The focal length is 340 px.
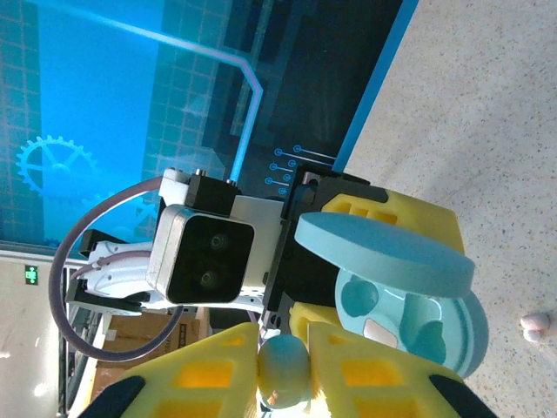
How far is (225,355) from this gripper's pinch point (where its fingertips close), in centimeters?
2.6

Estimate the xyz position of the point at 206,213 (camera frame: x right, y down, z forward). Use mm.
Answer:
(-33, 1, 153)

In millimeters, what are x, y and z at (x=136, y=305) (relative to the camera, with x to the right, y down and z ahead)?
(-192, 124, 454)

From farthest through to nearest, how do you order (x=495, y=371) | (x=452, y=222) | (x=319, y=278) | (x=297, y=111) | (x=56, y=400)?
(x=56, y=400)
(x=297, y=111)
(x=495, y=371)
(x=319, y=278)
(x=452, y=222)

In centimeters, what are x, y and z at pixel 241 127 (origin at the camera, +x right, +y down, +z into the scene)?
(-8.1, -17.9, 72.0)

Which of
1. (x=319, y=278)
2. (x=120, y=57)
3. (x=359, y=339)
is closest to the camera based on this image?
(x=359, y=339)

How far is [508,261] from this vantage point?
34.2 centimetres

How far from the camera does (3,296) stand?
410.3cm

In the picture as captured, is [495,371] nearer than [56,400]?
Yes

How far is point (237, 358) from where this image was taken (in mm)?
70

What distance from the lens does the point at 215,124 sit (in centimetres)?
70.9

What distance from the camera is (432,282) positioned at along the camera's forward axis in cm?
8.5

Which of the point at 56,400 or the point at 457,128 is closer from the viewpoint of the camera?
the point at 457,128

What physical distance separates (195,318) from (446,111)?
82.88 inches

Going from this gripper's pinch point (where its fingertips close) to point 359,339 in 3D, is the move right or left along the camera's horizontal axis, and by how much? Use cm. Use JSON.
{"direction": "right", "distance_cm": 1.7}

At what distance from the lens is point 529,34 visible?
368mm

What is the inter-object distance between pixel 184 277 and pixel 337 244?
0.260ft

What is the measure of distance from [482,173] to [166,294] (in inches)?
15.13

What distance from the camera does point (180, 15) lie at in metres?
0.59

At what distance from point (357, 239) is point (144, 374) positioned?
0.06 m

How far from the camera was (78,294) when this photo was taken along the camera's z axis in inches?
16.22

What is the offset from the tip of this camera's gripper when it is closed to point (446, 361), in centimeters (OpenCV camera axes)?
(4.9, 1.0, 0.9)

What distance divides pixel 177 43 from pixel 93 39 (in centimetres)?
14.3

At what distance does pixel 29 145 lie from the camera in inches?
26.30

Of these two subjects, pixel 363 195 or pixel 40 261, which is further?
pixel 40 261

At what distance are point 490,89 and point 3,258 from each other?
3.188 ft

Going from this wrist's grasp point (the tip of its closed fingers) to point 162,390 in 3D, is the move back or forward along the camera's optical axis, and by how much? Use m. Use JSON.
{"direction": "back", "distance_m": 0.034}
